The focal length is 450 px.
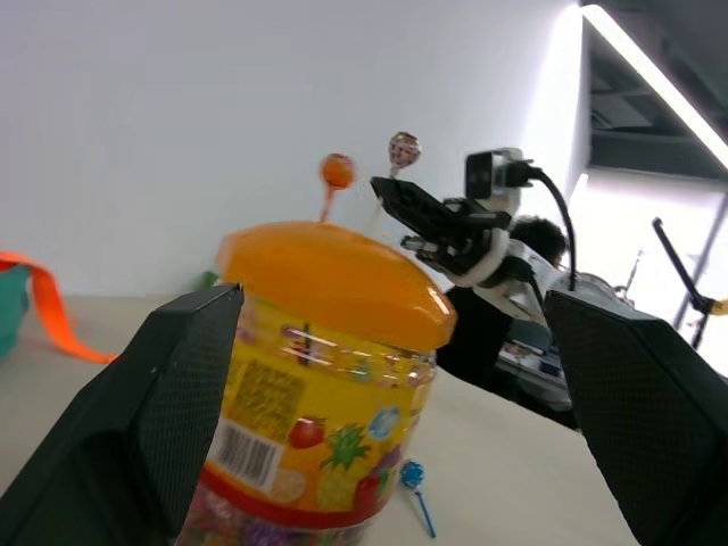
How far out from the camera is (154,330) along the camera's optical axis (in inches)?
2.76

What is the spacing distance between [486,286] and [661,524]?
363 mm

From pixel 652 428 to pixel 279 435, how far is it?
137mm

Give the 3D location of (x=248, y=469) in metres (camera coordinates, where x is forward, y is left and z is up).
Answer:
(0.178, 0.046, -0.078)

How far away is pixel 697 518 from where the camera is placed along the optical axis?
6.1 centimetres

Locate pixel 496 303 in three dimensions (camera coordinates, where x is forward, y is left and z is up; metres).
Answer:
(0.448, -0.132, -0.028)

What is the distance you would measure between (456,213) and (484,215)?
2.4cm

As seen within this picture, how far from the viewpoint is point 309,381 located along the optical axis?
170mm

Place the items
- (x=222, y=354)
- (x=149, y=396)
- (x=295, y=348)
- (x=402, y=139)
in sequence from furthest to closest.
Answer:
1. (x=402, y=139)
2. (x=295, y=348)
3. (x=222, y=354)
4. (x=149, y=396)

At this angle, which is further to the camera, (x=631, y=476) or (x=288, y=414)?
(x=288, y=414)

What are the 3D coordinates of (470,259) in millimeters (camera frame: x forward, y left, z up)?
(389, -92, 13)

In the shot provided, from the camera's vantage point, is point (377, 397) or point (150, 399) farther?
point (377, 397)

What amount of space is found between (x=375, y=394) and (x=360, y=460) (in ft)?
0.098

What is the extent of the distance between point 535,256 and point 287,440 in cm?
31.8

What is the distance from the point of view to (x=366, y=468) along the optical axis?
0.186 m

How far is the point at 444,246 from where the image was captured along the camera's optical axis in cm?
38.8

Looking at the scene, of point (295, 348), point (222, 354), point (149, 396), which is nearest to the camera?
point (149, 396)

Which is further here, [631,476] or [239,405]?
[239,405]

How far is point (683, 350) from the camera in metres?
0.067

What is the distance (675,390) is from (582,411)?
26 mm

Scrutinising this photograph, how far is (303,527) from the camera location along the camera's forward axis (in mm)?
184

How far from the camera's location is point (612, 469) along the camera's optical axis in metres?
0.076

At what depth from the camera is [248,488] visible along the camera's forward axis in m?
0.180
